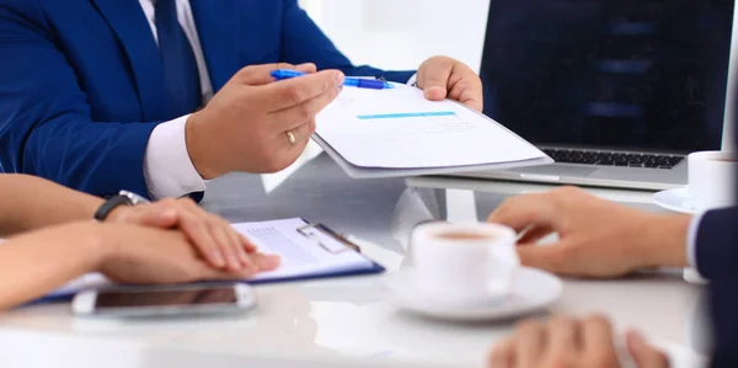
Prompt: Give the 3D distance separating the laptop keyboard at (613, 158) and the white coffee cup at (464, 261). In feet, please. A rough figure will do.
Response: 3ft.

Prompt: How much distance separates the camera from the clipboard at (303, 232) (feet)? A rough figure will do.
Response: 4ft.

Prompt: Need depth of the white coffee cup at (464, 261) from the camera. In feet, please. A rough figure will do.
Response: 4ft.

Prompt: Say the depth of the blue pen. In feet, please. A rough figure will do.
Response: 6ft.

Prompt: The clipboard at (303, 232) length (feet)? A rough figure will do.
Response: 1ft.

